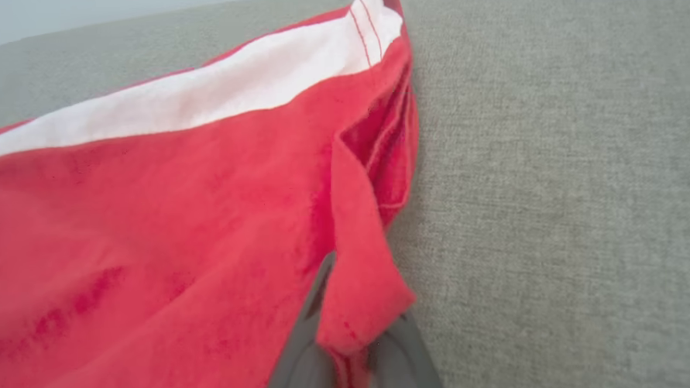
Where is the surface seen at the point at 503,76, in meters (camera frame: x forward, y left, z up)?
(0.139, -0.057, 0.042)

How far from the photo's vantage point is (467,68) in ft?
0.489

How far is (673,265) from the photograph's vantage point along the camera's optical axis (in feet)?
0.266

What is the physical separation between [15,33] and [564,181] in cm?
75.0

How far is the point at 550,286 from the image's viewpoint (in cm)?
8.8

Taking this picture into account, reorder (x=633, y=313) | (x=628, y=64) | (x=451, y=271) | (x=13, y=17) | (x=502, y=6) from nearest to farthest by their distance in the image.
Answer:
(x=633, y=313)
(x=451, y=271)
(x=628, y=64)
(x=502, y=6)
(x=13, y=17)

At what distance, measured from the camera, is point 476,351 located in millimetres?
85

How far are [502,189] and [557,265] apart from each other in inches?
1.10

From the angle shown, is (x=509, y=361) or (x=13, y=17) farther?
(x=13, y=17)

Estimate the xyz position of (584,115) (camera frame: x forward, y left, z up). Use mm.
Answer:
(116, -73, 24)

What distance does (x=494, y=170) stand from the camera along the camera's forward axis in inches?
4.52

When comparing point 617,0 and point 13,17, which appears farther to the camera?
point 13,17

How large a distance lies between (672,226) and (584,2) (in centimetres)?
10.4

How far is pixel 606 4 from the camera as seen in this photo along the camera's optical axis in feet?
0.478

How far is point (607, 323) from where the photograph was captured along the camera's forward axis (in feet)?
0.258

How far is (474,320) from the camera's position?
0.090 metres

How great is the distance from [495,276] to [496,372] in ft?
0.080

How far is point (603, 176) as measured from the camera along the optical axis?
0.101 meters

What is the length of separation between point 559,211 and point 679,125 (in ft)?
0.142

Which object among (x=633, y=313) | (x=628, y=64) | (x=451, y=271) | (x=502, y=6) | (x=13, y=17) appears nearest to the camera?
(x=633, y=313)

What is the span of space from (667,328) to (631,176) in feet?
0.137

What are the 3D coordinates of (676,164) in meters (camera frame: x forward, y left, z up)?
(0.096, -0.088, 0.008)

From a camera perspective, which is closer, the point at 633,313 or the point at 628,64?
the point at 633,313
